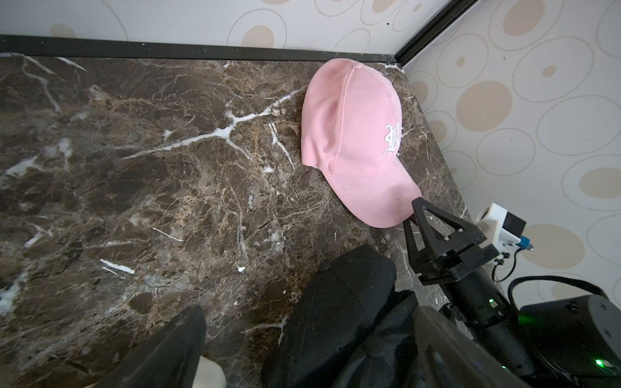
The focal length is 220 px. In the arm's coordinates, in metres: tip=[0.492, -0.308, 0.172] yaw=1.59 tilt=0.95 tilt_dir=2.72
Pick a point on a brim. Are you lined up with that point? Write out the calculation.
Brim: pixel (378, 197)
Where the gripper would land, going straight down: (229, 295)
Error right in the image ≈ 0.197 m
Error up in the image ≈ 0.122 m
Image right, in the arm's axes = (cos(yaw), sin(yaw)) = (cos(1.59), sin(1.59)) = (-0.019, 1.000)
Image up, in the arm's axes = (-sin(yaw), cos(yaw)) = (-1.000, -0.019)
Move = error right × image right + error up × image up = 0.197 × (-0.019, 1.000) + 0.122 × (-1.000, -0.019) = (-0.126, 0.195) m
Goal = tip + move = (0.492, -0.308) + (-0.126, 0.195) = (0.366, -0.113) m
Length of the move = √((-0.126)² + 0.195²) = 0.232 m
Lined up (within 0.02 m)? 0.232 ≥ 0.02, so no
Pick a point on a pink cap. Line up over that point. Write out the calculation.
Pink cap: pixel (352, 105)
Where the gripper would land, going straight down: (229, 295)
Error right in the image ≈ 0.112 m
Error up in the image ≈ 0.210 m
Image right, in the arm's axes = (cos(yaw), sin(yaw)) = (cos(1.59), sin(1.59)) = (-0.019, 1.000)
Image up, in the arm's axes = (-sin(yaw), cos(yaw)) = (-1.000, -0.019)
Move = error right × image right + error up × image up = 0.112 × (-0.019, 1.000) + 0.210 × (-1.000, -0.019) = (-0.212, 0.108) m
Goal = tip + move = (0.492, -0.308) + (-0.212, 0.108) = (0.280, -0.200) m
Length of the move = √((-0.212)² + 0.108²) = 0.238 m
Already lined up (within 0.02 m)? 0.238 ≥ 0.02, so no
